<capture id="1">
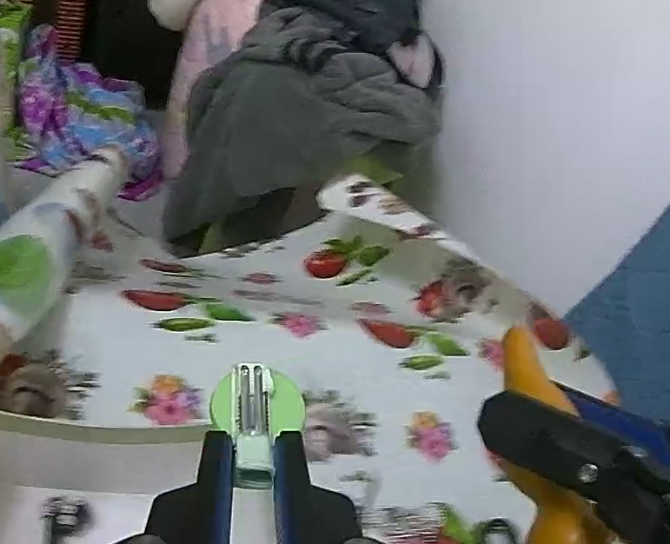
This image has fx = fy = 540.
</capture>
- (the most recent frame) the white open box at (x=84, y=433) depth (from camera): 10.2 inches
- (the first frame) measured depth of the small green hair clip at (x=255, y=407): 5.1 inches
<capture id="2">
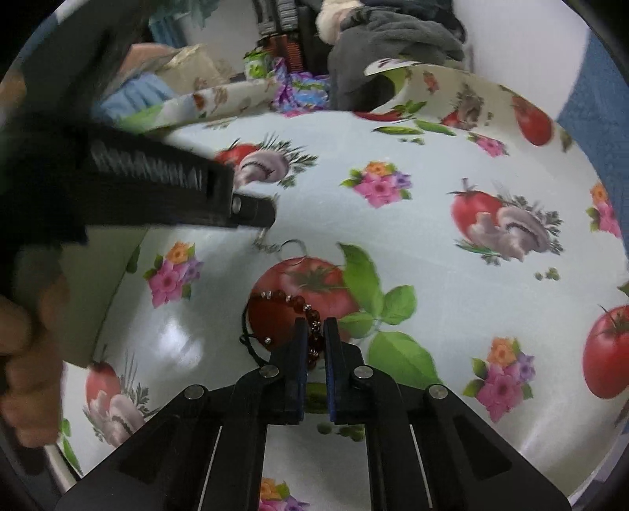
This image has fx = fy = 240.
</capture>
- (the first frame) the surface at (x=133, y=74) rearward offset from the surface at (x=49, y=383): 40.0 inches
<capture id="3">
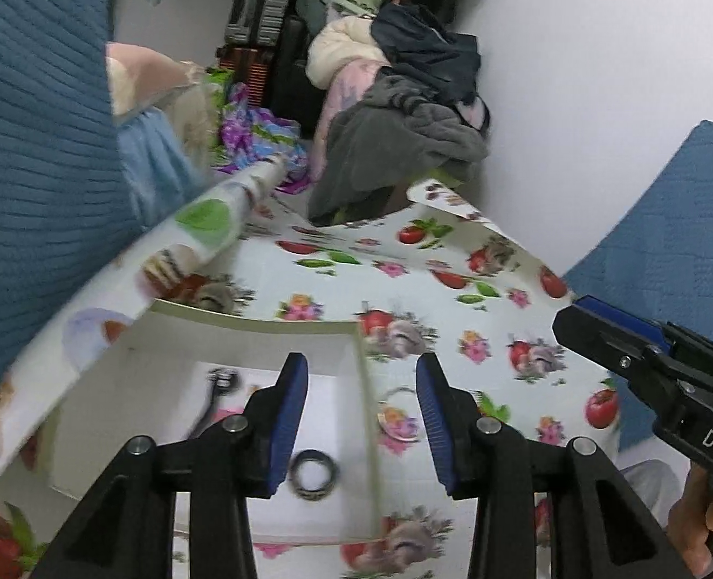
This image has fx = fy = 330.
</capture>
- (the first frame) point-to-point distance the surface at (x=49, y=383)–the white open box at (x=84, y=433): 5.5 inches
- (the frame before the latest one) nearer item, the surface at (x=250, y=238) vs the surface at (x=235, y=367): the surface at (x=235, y=367)
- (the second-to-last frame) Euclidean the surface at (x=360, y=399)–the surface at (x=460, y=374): 3.3 inches
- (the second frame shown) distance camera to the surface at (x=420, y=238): 6.2 inches
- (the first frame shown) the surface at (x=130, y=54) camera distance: 53.2 inches
